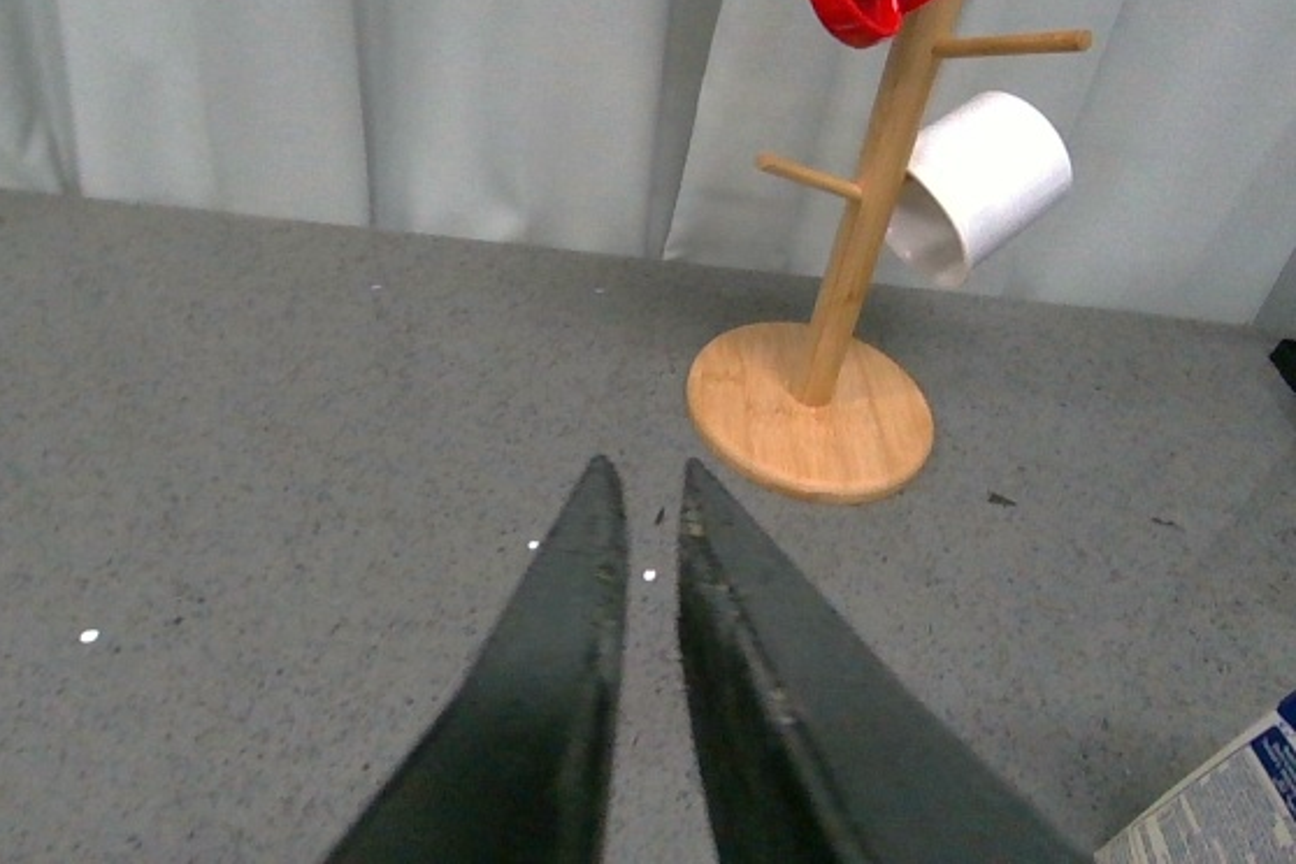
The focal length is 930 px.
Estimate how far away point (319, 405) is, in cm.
48.2
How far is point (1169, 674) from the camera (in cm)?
38.6
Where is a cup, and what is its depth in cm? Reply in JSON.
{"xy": [988, 166], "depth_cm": 40.8}
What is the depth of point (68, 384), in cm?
48.2
